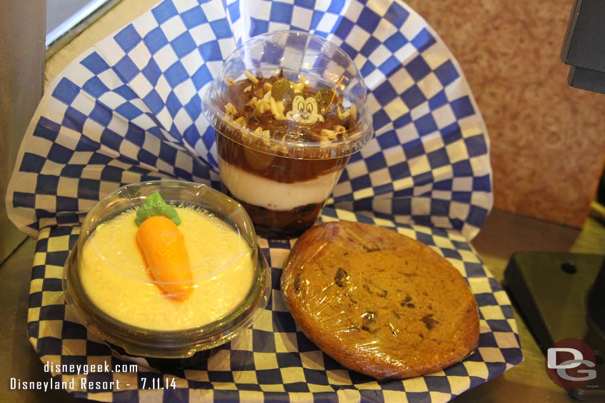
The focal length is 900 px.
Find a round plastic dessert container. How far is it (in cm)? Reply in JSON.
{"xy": [150, 293], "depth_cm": 46.4}
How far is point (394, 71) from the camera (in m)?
0.643
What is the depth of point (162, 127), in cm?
58.5
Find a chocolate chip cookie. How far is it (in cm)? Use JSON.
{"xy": [379, 301], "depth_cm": 53.3}
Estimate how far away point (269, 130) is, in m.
0.542
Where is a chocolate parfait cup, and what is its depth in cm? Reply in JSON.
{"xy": [286, 127], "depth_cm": 54.4}
